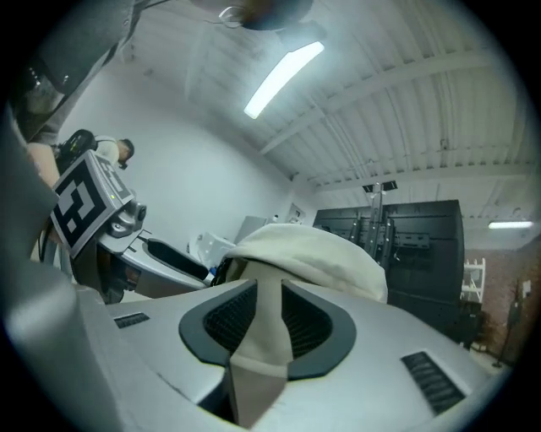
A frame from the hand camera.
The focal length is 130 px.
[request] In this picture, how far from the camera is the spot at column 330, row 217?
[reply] Roughly 122 centimeters.
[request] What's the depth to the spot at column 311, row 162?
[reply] Roughly 254 centimeters.
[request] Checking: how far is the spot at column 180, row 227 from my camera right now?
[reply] Roughly 174 centimeters.
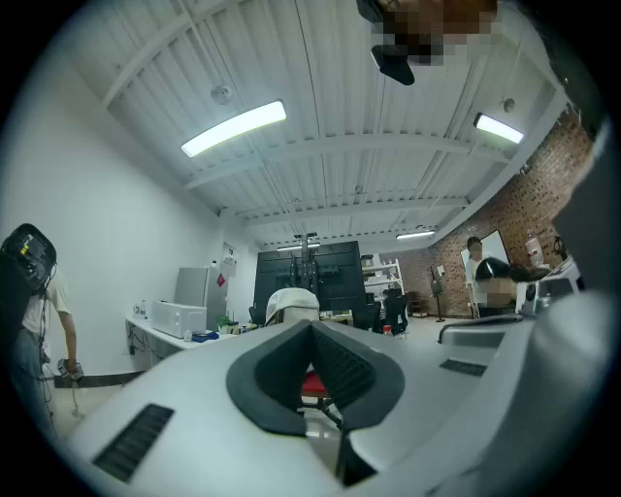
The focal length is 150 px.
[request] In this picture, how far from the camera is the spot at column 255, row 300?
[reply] Roughly 164 centimeters.
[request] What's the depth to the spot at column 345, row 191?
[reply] Roughly 287 centimeters.
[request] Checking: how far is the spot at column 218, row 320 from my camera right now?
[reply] Roughly 134 centimeters.
